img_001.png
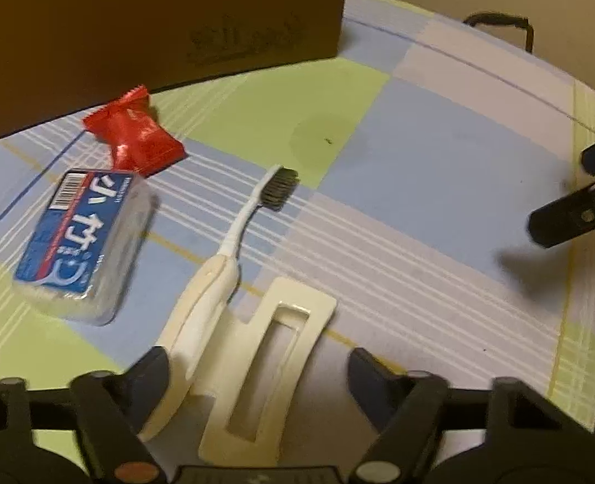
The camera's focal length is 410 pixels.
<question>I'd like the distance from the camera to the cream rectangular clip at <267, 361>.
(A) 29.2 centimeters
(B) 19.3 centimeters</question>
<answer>B</answer>
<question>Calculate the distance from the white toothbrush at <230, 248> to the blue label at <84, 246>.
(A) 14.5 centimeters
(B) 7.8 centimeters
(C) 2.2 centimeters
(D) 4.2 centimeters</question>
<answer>B</answer>
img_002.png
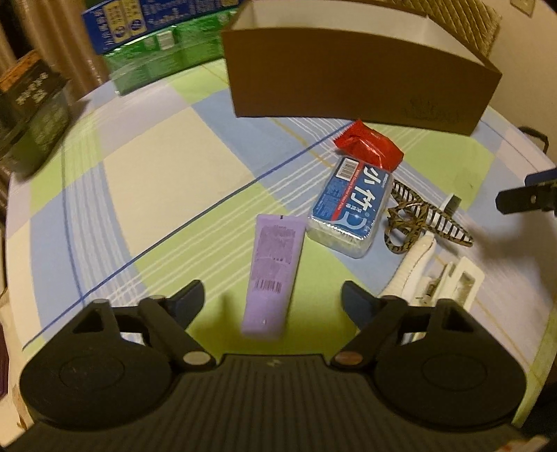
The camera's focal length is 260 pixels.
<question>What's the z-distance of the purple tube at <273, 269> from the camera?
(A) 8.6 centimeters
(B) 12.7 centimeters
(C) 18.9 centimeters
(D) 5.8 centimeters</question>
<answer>C</answer>
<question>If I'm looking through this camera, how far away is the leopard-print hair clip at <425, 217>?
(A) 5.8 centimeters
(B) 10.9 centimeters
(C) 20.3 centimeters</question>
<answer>C</answer>
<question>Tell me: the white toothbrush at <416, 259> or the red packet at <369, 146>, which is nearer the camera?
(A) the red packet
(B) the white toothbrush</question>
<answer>B</answer>
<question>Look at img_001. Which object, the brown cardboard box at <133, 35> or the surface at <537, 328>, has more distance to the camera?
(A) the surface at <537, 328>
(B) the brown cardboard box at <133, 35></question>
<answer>B</answer>
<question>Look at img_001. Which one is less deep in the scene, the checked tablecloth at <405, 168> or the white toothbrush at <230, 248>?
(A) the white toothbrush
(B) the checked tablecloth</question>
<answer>A</answer>
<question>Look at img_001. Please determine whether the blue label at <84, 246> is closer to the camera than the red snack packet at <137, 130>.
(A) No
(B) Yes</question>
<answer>B</answer>
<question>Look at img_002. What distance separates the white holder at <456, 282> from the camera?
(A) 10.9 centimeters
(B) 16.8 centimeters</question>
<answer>B</answer>
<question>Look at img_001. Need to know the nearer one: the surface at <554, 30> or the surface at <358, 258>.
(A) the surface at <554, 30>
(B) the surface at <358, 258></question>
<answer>B</answer>
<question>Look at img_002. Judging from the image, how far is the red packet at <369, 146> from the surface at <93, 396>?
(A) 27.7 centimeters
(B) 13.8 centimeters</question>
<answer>A</answer>
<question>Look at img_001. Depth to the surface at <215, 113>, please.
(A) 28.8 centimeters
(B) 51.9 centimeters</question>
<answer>A</answer>
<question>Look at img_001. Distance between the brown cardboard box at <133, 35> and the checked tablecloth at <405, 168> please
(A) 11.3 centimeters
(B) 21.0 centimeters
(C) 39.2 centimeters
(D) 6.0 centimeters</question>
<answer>B</answer>
